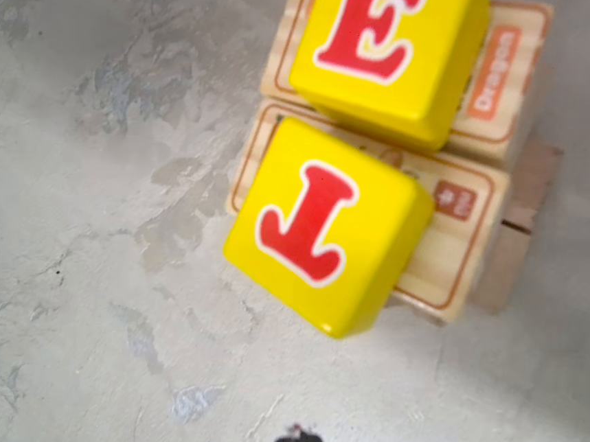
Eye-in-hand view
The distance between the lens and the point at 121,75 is 0.244 metres.
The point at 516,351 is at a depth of 0.149 metres.
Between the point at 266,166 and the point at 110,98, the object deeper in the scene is the point at 110,98.
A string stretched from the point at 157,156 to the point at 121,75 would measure 0.052 metres.
